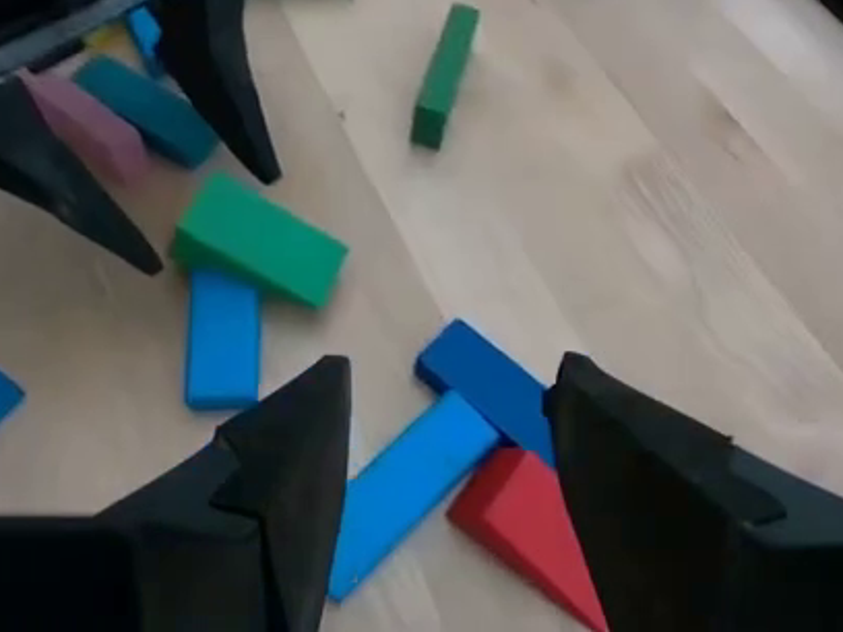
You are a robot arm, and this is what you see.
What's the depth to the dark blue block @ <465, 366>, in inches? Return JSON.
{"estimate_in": 9.6}

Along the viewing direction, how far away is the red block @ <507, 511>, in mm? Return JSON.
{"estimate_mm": 209}

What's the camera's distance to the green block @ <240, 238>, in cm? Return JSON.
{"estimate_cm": 24.6}

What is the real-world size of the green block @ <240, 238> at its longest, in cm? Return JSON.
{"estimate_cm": 6.0}

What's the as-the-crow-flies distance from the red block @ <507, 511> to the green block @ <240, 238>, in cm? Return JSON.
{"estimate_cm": 13.1}

